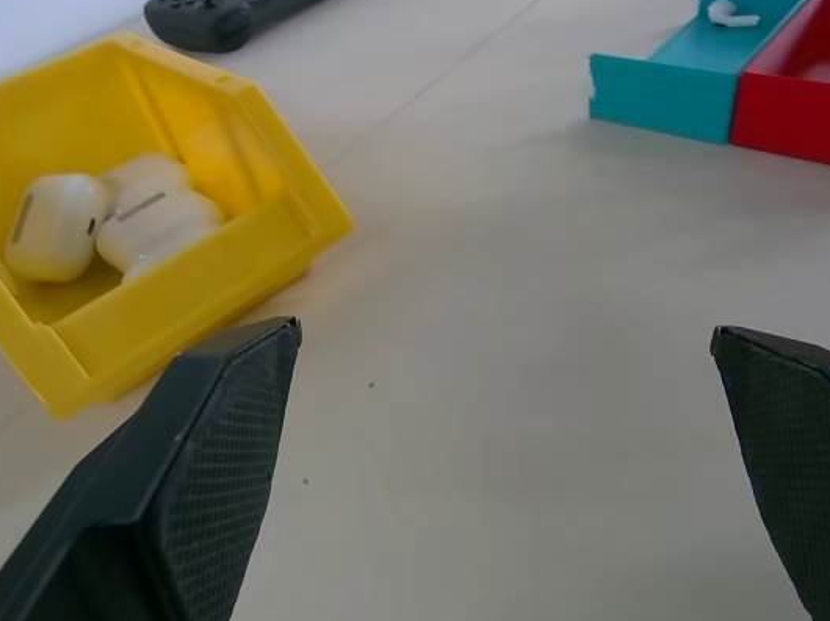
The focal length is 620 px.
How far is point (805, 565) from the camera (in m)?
0.075
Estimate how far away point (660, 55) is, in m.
0.382
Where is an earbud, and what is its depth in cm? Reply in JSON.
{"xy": [63, 208], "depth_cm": 28.9}
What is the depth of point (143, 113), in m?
0.340
